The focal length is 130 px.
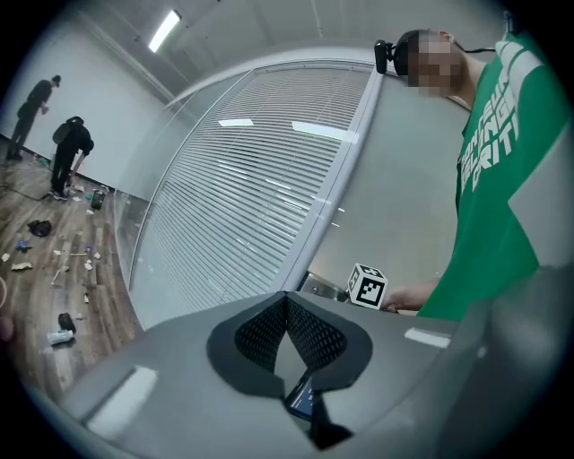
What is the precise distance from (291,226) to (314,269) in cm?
15.1

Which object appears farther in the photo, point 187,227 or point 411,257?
point 187,227

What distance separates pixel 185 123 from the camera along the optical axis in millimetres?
898

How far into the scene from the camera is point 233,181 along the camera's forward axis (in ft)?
1.72

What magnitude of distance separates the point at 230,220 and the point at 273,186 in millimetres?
206

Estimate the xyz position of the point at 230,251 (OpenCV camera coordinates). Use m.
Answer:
(-0.203, 0.088, 0.458)

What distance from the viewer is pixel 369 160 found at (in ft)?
1.37

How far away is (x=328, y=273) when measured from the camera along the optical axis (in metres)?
0.39

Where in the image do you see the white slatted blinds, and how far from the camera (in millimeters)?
(241, 197), 492 millimeters

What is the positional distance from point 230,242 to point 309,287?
0.31 meters

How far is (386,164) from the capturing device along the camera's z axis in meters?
0.40

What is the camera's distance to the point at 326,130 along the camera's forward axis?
0.45 m

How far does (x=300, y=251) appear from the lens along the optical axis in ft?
1.25

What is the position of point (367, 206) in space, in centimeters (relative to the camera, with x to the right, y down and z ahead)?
(25.5, -6.5, 39.6)

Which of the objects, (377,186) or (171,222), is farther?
(171,222)

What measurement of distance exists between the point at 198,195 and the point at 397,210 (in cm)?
81.3

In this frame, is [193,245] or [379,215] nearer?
[379,215]

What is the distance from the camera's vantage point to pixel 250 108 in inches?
24.80
